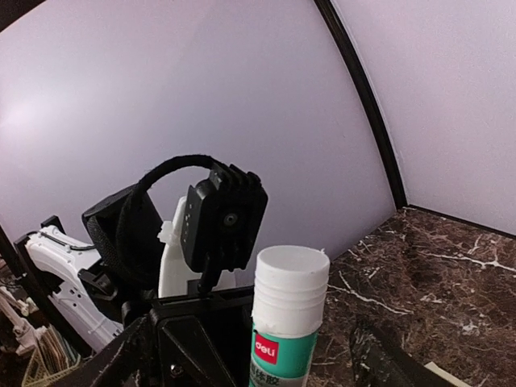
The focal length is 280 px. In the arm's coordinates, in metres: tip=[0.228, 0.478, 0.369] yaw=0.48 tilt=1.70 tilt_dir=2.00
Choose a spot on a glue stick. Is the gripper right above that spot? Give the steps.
Glue stick: at (291, 277)
Spot straight below the gripper: below the picture
Offset right in the picture ≈ 0.024 m
Offset up in the picture ≈ -0.011 m, ignoring height (the point only appears above the landing spot because of the viewpoint)
Picture right, in the arm's axes = (cos(yaw), sin(yaw)) = (cos(0.48), sin(0.48)) = (0.887, 0.462)
Picture up, in the arm's axes = (-sin(yaw), cos(yaw)) = (-0.462, 0.887)
Move = offset right · picture right + offset up · picture up = 0.024 · (0.887, 0.462) + (-0.011) · (-0.462, 0.887) = (0.026, 0.001) m
Target = tip + move = (0.228, 0.478) + (0.026, 0.001) = (0.254, 0.479) m
Length of the move = √(0.026² + 0.001²) = 0.026 m
Lined up (within 0.02 m)? 0.026 ≥ 0.02, so no
